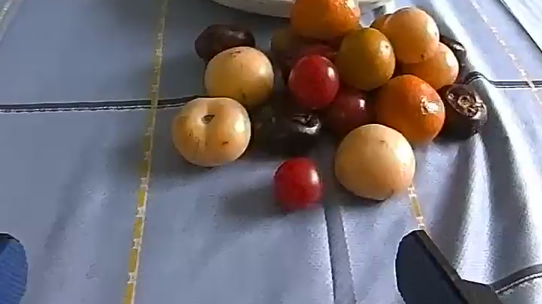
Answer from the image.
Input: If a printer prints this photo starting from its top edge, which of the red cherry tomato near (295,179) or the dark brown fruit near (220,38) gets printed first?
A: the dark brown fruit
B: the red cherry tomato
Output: A: the dark brown fruit
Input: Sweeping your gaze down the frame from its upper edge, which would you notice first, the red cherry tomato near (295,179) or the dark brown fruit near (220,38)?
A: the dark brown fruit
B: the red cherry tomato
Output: A: the dark brown fruit
